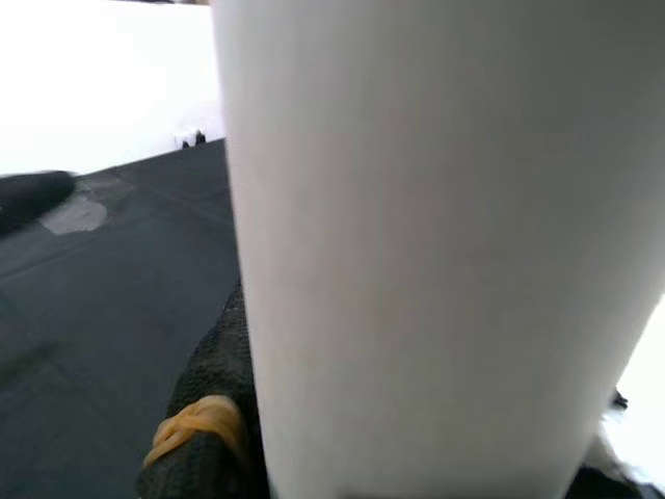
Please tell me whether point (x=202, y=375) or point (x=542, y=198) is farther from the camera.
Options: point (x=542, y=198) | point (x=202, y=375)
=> point (x=202, y=375)
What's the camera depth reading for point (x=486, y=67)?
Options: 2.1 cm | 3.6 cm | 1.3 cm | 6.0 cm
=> 3.6 cm
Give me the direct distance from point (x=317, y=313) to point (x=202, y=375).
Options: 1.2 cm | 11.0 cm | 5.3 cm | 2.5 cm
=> 2.5 cm
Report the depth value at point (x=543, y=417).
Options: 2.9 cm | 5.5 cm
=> 5.5 cm
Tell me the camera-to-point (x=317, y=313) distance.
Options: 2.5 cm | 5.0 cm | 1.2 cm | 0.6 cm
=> 5.0 cm
